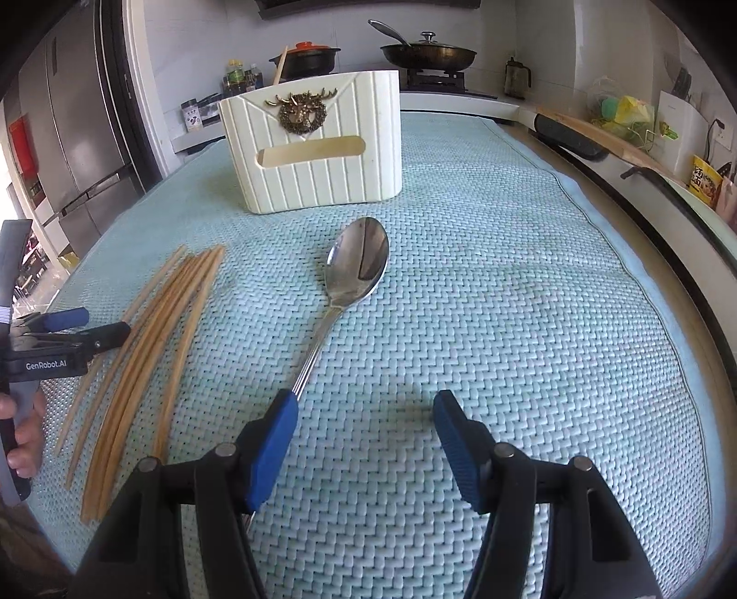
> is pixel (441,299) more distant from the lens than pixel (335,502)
Yes.
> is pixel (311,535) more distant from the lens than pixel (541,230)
No.
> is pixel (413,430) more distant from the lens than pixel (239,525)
Yes.
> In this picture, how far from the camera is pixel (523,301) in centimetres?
16.2
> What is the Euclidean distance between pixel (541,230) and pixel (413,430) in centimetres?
21.5
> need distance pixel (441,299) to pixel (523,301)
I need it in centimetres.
5.6
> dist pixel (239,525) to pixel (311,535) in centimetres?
6.3
